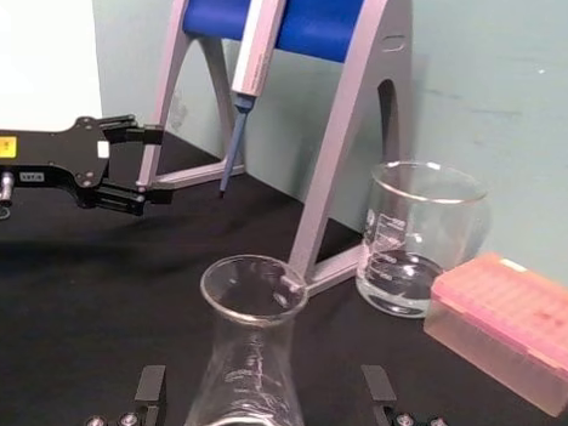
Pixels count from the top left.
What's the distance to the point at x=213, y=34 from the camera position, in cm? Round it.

52 cm

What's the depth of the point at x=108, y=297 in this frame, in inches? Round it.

16 in

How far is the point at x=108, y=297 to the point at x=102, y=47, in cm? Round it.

79 cm

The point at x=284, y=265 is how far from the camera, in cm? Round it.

22 cm

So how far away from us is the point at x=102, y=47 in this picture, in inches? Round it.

40 in

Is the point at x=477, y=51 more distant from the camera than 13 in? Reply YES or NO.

YES

